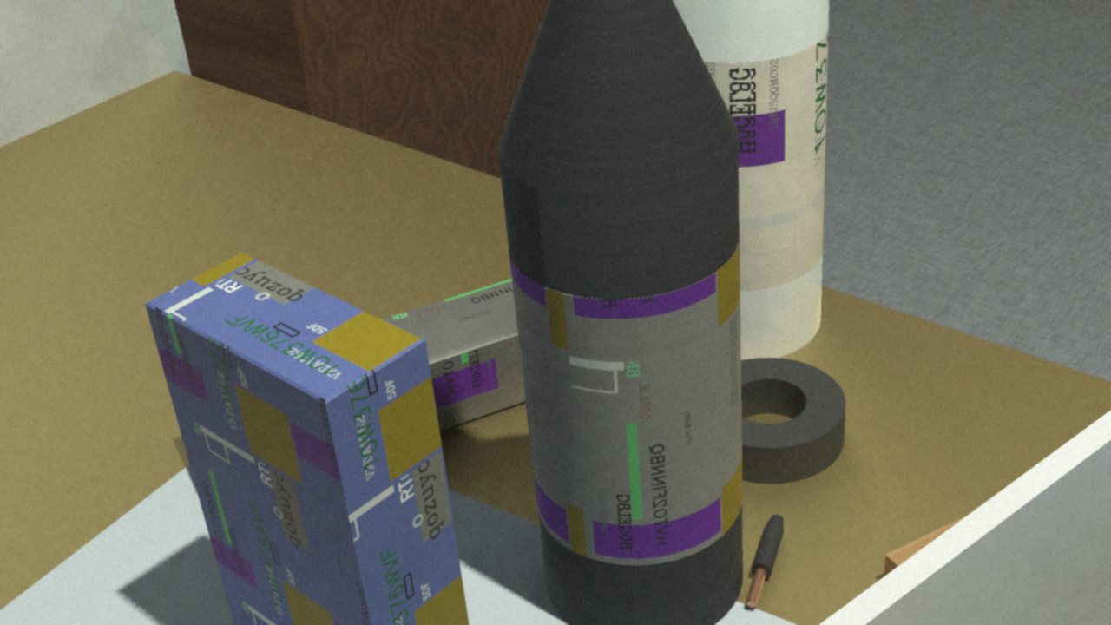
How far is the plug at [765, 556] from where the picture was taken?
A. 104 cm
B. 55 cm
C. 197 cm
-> B
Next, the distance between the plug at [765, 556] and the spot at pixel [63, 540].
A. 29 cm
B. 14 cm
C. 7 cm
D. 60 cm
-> A
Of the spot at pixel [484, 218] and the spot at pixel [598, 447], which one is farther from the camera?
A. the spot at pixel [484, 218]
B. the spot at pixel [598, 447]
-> A
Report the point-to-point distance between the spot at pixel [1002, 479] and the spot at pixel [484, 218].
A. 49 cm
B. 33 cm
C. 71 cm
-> B
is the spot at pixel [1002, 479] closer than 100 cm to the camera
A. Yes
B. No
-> A
